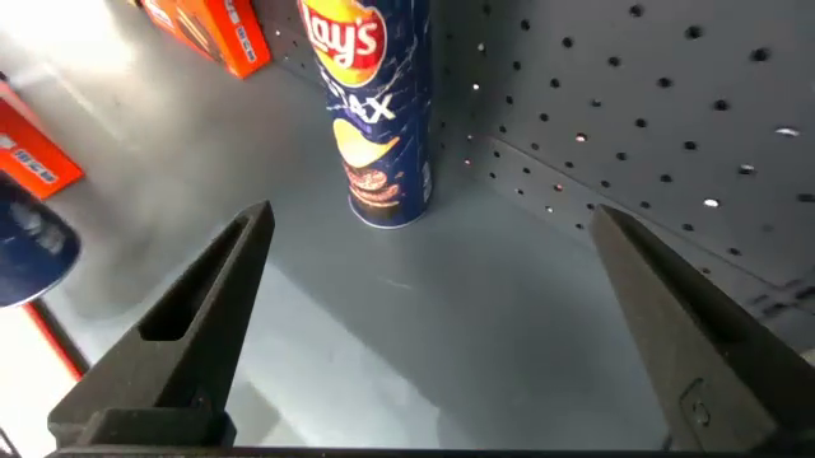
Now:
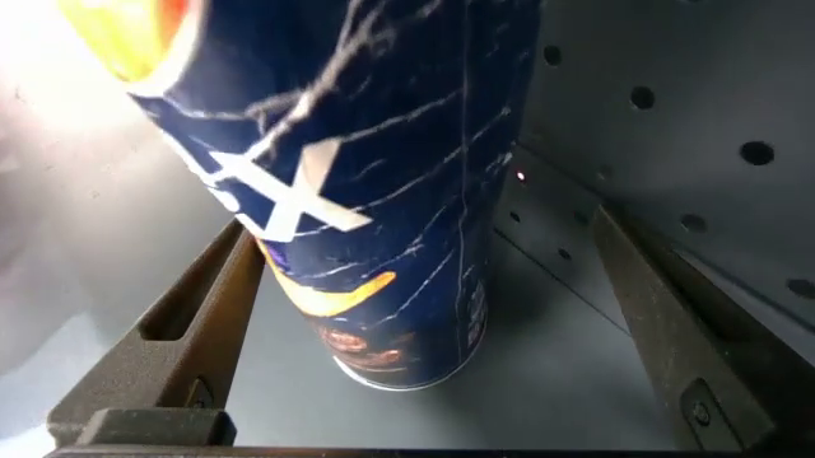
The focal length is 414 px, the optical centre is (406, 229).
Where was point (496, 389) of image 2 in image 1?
[442, 225]
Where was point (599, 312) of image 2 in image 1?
[487, 187]
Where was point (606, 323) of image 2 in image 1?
[491, 191]
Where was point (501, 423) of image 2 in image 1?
[445, 238]
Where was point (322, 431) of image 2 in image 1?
[360, 254]
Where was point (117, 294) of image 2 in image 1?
[225, 211]
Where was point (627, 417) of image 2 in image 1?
[501, 228]
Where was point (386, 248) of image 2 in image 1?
[401, 132]
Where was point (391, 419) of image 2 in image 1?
[394, 244]
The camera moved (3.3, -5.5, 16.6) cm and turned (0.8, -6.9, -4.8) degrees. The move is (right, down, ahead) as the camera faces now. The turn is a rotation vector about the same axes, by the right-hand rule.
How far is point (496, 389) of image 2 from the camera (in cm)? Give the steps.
In image 1: (442, 225)
Lens distortion: small
Corrected for the turn = (442, 225) rotated by (-0.8, 6.9, 4.8) degrees = (493, 236)
Disparity in y = 236 − 389 = -153 px
Pixels from centre = 236 − 229 = 7 px
Depth = (focal length × move down − pixels from centre × move ahead) / disparity = (414 × (-5.5) − 7 × 16.6) / (-153) = (-2277 − 116.2) / (-153) = -2393.2 / (-153) = 15.6 cm
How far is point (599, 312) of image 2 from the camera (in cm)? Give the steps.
In image 1: (487, 187)
Lens distortion: small
Corrected for the turn = (487, 187) rotated by (-0.8, 6.9, 4.8) degrees = (543, 201)
Disparity in y = 201 − 312 = -111 px
Pixels from centre = 201 − 229 = -28 px
Depth = (focal length × move down − pixels from centre × move ahead) / disparity = (414 × (-5.5) − (-28) × 16.6) / (-111) = (-2277 − (-464.8)) / (-111) = -1812.2 / (-111) = 16.3 cm
